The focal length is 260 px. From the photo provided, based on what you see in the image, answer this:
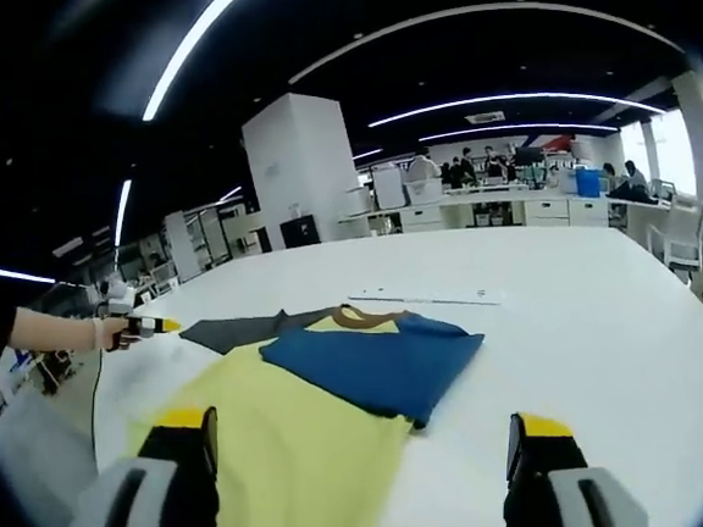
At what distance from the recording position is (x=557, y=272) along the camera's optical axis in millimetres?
386

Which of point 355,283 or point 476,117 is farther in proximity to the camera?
point 476,117

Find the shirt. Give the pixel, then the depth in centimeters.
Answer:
[320, 432], 19.6 centimeters

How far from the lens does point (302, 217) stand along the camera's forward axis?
2750 millimetres

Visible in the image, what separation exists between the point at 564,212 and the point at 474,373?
6.805 ft

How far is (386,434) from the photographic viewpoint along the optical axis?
176 millimetres

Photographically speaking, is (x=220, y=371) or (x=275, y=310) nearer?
(x=220, y=371)

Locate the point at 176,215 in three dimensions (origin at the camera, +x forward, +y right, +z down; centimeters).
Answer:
(504.0, -414.1, -126.5)

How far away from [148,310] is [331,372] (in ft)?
4.05

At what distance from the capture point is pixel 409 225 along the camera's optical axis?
2.31 metres

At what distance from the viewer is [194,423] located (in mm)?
70

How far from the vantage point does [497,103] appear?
3.90m

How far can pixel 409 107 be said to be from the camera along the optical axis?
13.289 feet

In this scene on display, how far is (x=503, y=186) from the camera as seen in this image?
410.2 centimetres

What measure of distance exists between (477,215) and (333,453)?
4672 millimetres

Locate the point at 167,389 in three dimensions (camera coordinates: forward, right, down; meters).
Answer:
(0.310, -0.310, 0.198)

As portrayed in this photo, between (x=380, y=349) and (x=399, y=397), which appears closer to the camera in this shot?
(x=399, y=397)

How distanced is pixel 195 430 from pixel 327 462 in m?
0.14

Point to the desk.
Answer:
(588, 323)
